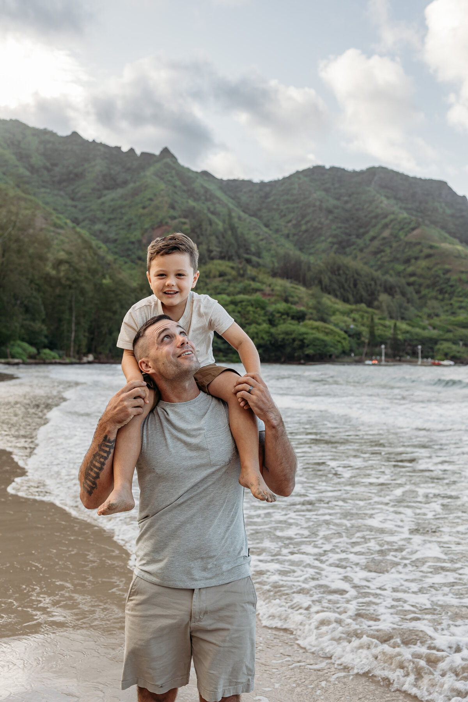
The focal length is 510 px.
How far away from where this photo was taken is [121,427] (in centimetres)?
154

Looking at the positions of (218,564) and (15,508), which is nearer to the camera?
(218,564)

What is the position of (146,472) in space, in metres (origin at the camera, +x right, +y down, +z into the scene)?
(-0.27, 0.38, 1.58)

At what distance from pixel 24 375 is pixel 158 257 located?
87.7 feet

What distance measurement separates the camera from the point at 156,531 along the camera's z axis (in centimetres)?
155

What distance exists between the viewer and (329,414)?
44.6ft

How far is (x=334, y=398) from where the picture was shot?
1880cm

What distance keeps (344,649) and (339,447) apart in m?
6.10

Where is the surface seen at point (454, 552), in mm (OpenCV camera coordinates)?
(1766, 1616, 4062)

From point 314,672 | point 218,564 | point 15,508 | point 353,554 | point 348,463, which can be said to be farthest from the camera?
point 348,463

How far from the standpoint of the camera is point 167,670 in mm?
1497

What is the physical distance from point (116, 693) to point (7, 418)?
32.7 ft

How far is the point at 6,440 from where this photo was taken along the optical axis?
8641 millimetres

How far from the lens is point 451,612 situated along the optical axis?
3.07m

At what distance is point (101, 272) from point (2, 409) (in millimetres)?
48658

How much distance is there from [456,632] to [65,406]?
12276mm

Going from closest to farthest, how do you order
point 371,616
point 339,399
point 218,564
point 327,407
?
point 218,564 < point 371,616 < point 327,407 < point 339,399

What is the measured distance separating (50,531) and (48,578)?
996mm

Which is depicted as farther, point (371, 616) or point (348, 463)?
point (348, 463)

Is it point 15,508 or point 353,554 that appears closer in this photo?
point 353,554

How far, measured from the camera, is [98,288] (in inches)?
2172

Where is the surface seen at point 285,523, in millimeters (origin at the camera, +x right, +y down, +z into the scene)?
(487, 1636, 4812)

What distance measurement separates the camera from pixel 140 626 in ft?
4.89
